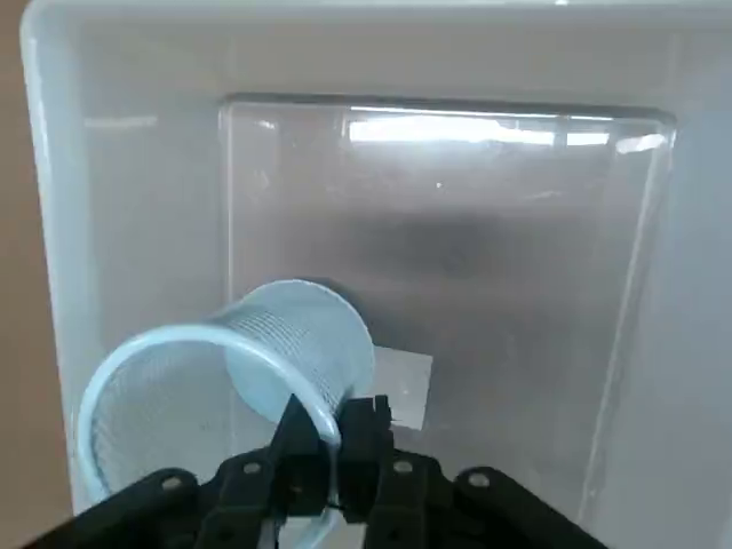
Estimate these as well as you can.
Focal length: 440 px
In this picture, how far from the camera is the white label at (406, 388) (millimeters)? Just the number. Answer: 246
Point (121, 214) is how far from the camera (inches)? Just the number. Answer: 7.0
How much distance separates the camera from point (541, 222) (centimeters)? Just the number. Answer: 21.5
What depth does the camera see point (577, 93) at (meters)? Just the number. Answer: 0.193
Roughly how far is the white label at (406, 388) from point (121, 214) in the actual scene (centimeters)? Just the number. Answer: 16.4
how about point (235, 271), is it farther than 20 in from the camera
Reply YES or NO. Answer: NO.
